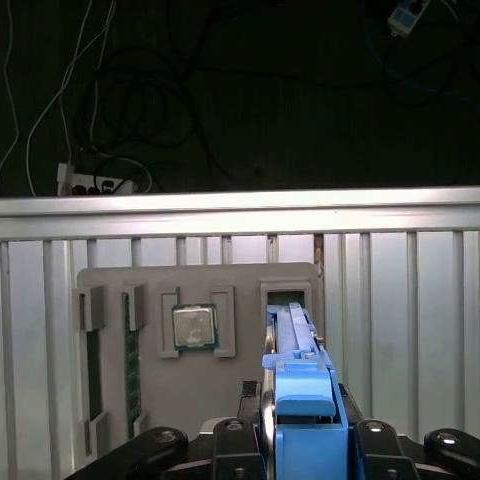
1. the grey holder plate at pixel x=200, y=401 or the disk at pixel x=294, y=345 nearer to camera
The disk.
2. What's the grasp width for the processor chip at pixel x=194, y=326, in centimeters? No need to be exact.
4 cm.
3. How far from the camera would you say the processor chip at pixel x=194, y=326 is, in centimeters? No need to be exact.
33 cm.
